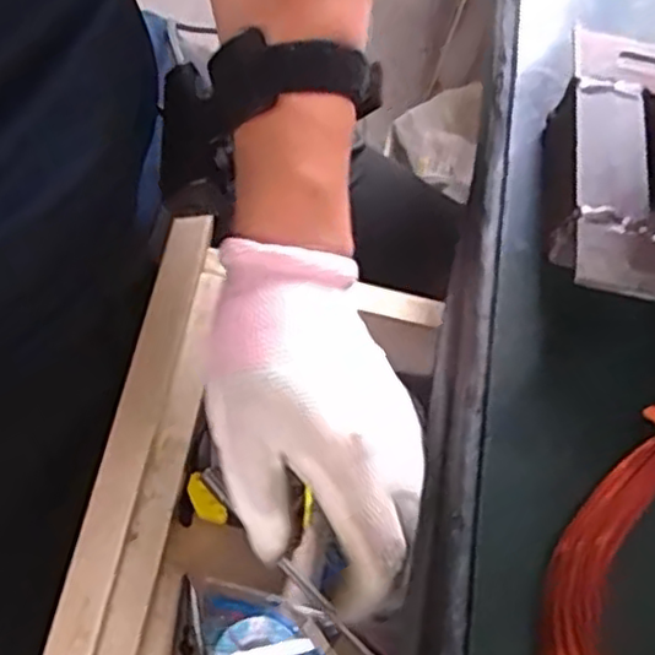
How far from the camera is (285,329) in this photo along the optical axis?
1.033 ft

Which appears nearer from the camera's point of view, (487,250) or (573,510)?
(573,510)

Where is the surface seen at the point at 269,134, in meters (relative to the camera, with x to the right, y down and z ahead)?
(-0.025, -0.080, 0.338)

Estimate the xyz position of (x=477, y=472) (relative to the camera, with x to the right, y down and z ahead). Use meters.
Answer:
(0.056, 0.056, 0.301)

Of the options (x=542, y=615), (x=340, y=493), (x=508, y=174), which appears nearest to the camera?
(x=542, y=615)

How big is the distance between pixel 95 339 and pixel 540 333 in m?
0.22

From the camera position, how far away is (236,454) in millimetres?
317

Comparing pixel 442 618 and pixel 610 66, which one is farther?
pixel 610 66

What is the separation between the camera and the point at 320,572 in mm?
441

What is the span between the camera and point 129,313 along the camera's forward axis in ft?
1.35

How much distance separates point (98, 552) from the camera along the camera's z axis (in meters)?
0.33

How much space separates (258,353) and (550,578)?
135 millimetres

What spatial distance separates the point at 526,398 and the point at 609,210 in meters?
0.08

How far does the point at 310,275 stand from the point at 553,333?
0.10m

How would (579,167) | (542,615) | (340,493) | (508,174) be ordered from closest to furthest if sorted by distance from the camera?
(542,615) < (340,493) < (579,167) < (508,174)

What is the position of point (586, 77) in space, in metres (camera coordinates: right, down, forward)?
(0.109, -0.105, 0.364)

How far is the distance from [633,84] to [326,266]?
0.506 feet

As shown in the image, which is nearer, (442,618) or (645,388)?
(442,618)

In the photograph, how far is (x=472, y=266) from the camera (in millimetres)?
358

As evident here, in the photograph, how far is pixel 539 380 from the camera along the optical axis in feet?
1.07

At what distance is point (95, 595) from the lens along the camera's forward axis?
1.039 feet

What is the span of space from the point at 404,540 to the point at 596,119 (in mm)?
195

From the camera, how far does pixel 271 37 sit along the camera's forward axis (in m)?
0.35
